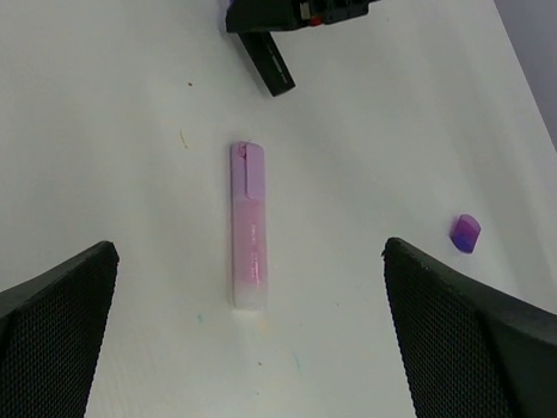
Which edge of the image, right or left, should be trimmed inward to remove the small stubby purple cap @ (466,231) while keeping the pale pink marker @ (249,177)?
right

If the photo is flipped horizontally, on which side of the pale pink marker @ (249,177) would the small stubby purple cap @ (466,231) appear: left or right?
left

